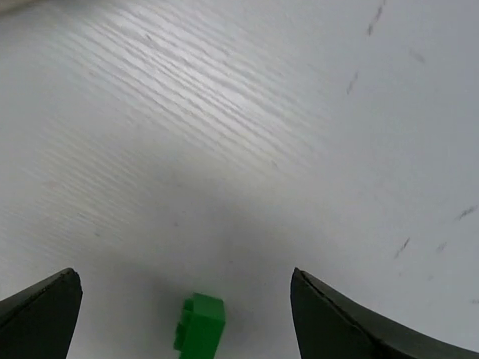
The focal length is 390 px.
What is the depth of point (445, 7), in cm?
21.2
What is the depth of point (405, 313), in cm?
25.3
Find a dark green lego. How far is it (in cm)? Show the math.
Pixel: (199, 329)
Edge pixels: (176, 335), (216, 348)
Apparent size = sqrt((216 - 176)^2 + (348 - 335)^2) = 42 px
Physical size ≈ 2.5 cm
Depth = focal length * physical size / apparent size = 390 * 2.5 / 42 = 23.2 cm
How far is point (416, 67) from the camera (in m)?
0.22
